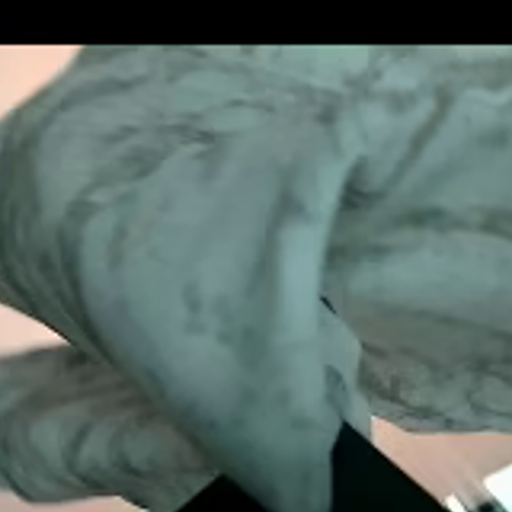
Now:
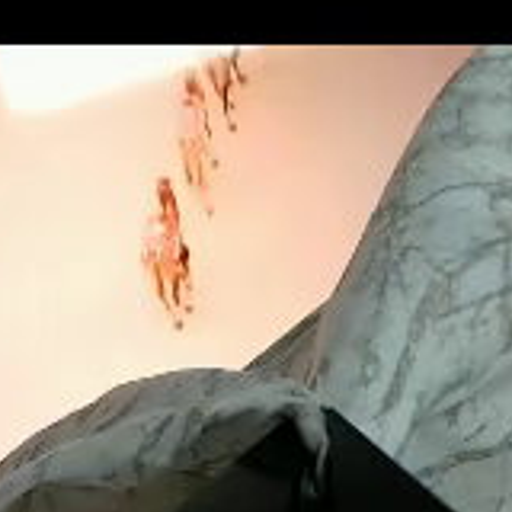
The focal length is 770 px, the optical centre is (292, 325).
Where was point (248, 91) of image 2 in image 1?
out of view
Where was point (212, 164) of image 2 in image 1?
out of view
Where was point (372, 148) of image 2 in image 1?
out of view
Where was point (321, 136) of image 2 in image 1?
out of view
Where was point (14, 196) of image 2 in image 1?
out of view
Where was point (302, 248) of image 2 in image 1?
out of view
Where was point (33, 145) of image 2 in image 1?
out of view
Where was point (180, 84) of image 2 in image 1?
out of view
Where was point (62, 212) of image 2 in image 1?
out of view
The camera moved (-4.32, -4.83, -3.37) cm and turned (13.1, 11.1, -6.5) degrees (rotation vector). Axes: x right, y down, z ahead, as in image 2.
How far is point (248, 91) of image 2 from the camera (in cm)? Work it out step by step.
In image 1: out of view, so can't triangulate
Depth by eye: about 35.9 cm
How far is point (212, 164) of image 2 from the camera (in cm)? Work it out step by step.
In image 1: out of view, so can't triangulate
Depth by eye: about 35.4 cm
